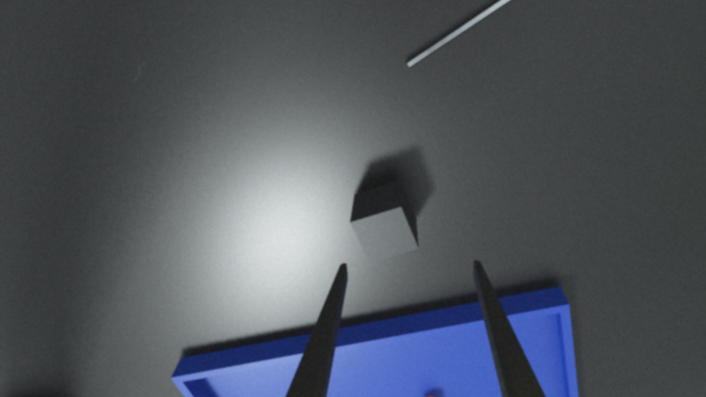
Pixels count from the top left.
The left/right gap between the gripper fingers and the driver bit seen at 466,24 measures 1 in right.
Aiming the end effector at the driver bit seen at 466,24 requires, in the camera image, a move up.
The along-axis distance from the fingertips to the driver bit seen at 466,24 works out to 4 in.
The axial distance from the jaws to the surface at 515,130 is 4 in.
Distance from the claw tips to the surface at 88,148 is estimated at 8 in.
